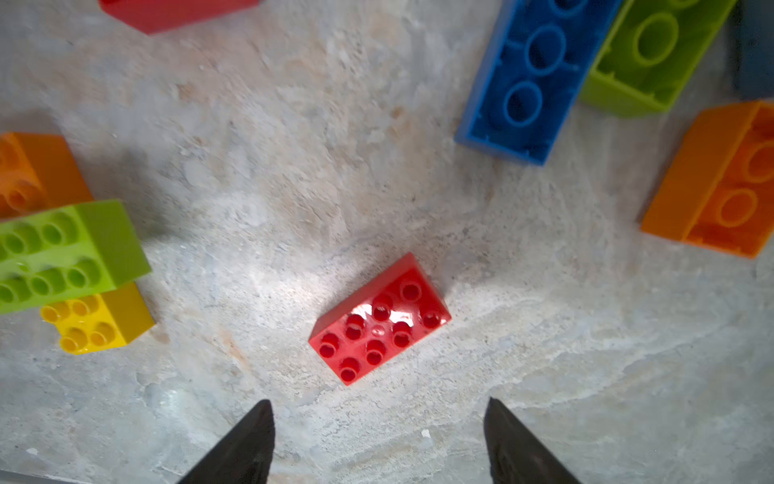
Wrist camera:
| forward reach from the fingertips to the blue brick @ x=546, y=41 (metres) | 0.053 |
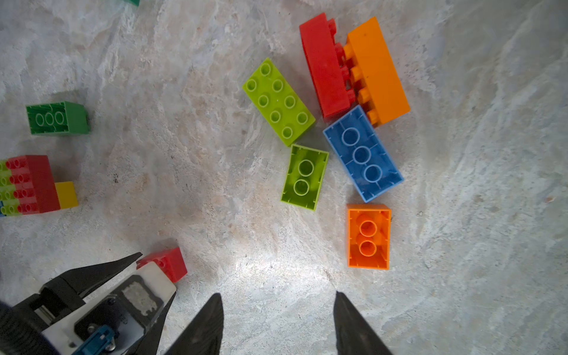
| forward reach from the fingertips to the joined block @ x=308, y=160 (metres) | 0.095 |
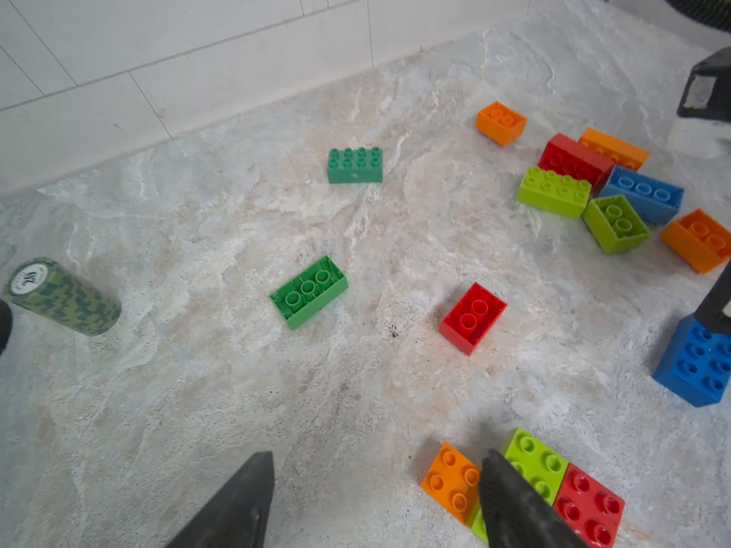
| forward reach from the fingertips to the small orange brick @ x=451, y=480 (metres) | 0.061 |
